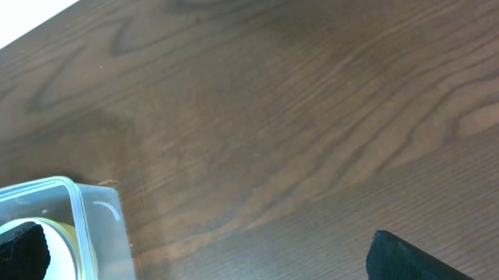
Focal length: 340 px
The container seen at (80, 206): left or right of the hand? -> Left
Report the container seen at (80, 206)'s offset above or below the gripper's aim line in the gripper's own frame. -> Down by 107 mm
